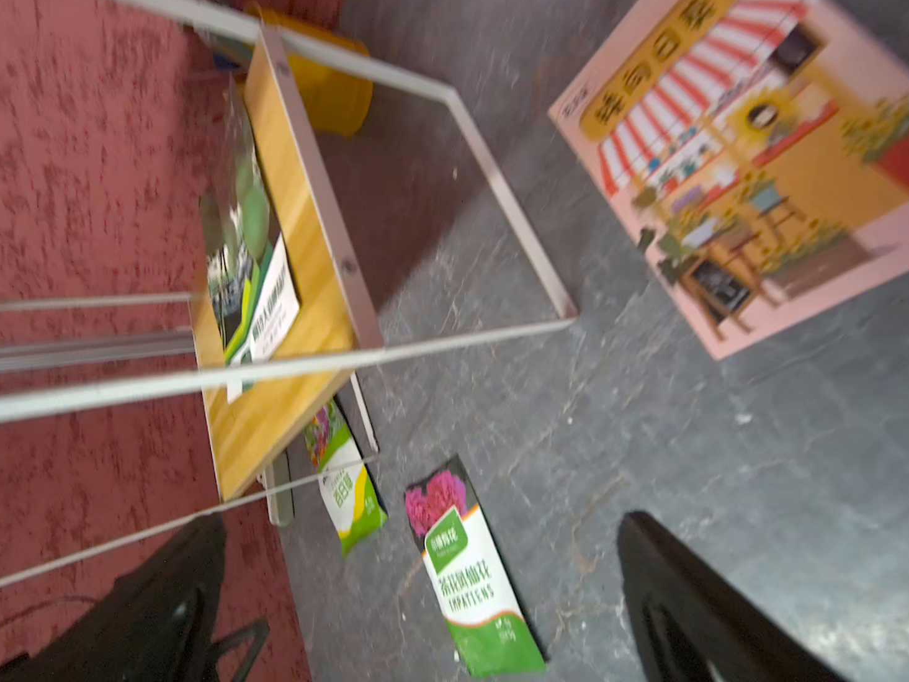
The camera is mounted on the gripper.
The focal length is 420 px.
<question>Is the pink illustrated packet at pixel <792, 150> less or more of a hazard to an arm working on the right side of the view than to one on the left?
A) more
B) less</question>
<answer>A</answer>
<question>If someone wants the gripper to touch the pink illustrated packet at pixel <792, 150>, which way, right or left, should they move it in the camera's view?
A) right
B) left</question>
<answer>A</answer>
